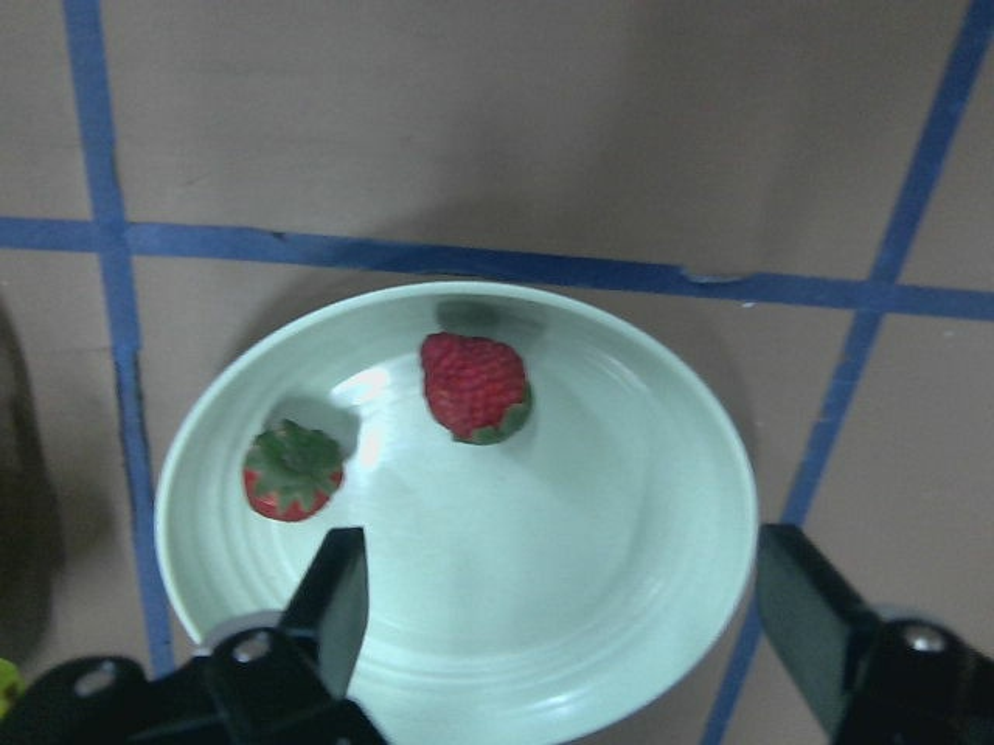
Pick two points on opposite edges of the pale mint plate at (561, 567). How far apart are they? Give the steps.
Real span ~ 19.0 cm
Edges: (216, 380), (717, 639)
Span in pixels = sqrt((717 - 216)**2 + (639 - 380)**2) = 564 px
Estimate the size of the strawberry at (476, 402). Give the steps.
Real span ~ 3.1 cm
Edges: (476, 337), (476, 443)
Span in pixels = 443 - 337 = 106 px
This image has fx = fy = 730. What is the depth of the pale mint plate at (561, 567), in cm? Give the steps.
Depth = focal length * real span / span in pixels = 730 * 19.0 / 564 = 24.6 cm
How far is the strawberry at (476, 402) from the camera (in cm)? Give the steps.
Depth = focal length * real span / span in pixels = 730 * 3.1 / 106 = 21.3 cm
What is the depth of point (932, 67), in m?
0.199
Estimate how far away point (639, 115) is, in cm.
20.4
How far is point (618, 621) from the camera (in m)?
0.276
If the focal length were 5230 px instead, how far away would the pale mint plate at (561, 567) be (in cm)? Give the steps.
Depth = focal length * real span / span in pixels = 5230 * 19.0 / 564 = 176.2 cm
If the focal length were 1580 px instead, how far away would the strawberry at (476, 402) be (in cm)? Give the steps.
Depth = focal length * real span / span in pixels = 1580 * 3.1 / 106 = 46.2 cm
